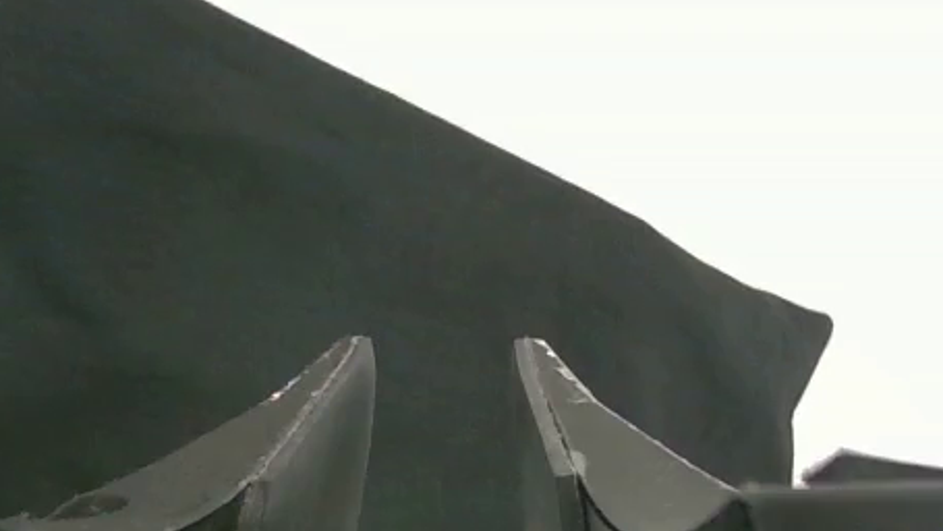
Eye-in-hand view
If I'm looking through this camera, how far away is the black fabric at x=102, y=206 (mm)? Leave out the unit.
182
Must the end effector translate rightward to align with the black fabric at x=102, y=206?
no
